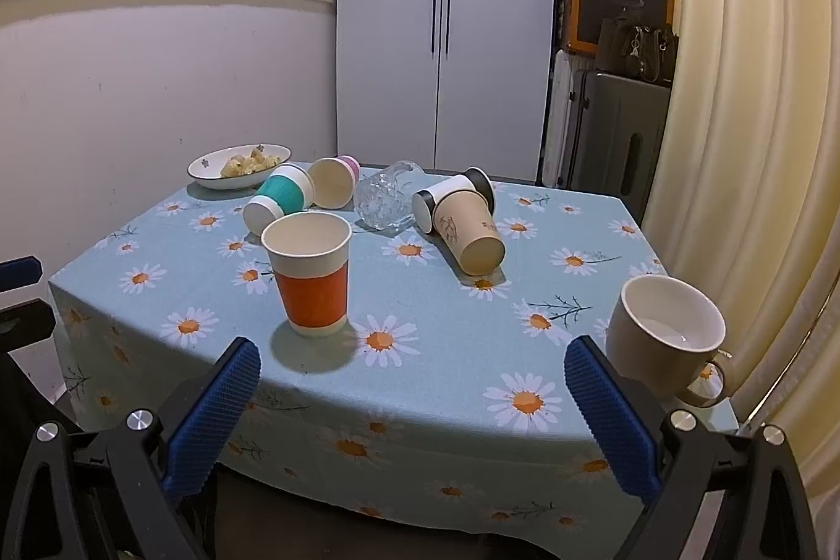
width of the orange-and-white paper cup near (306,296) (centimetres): 5.9
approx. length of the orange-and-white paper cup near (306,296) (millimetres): 106
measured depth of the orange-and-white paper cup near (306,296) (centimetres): 28.8
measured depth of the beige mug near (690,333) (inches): 9.9
